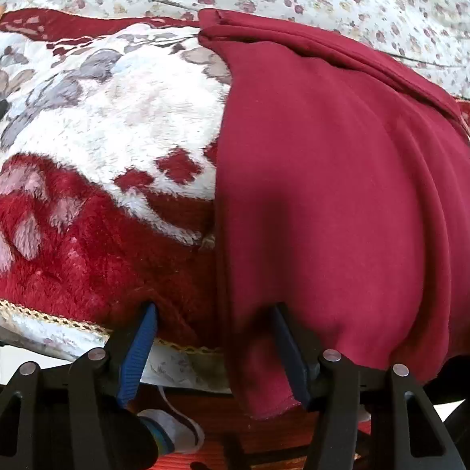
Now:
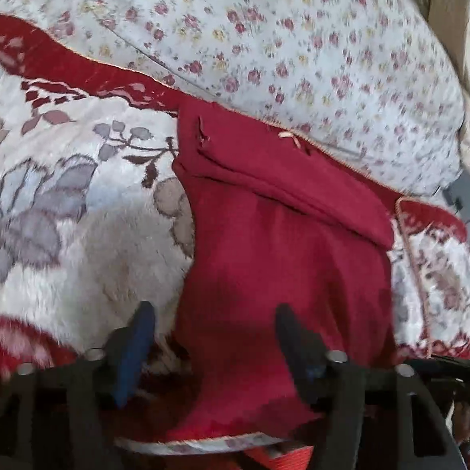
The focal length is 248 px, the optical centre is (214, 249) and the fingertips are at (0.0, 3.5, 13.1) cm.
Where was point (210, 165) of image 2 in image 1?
[235, 28]
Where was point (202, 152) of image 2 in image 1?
[224, 22]
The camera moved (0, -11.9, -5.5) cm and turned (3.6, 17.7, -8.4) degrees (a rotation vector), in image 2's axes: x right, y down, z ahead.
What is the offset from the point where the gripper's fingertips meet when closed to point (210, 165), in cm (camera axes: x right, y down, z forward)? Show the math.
Same point in image 1: (235, 28)
Lens distortion: too large to triangulate
Depth by eye ≈ 24.0 cm
Right of the camera ≈ -0.4 cm
Down from the camera ≈ -8.4 cm
From the fingertips = (right, down, depth) - fingertips = (-0.4, -8.4, 24.0) - (0.0, 3.5, 13.1) = (-0.4, -11.9, 10.9) cm
Is that point where the fingertips would close? no
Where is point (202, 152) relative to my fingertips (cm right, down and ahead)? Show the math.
Same point in image 1: (224, 22)
Lens distortion: too large to triangulate
Depth by eye ≈ 24.0 cm
Right of the camera ≈ -1.2 cm
Down from the camera ≈ -9.9 cm
From the fingertips = (right, down, depth) - fingertips = (-1.2, -9.9, 24.0) - (0.0, 3.5, 13.1) = (-1.2, -13.4, 10.9) cm
Is that point where the fingertips would close? no
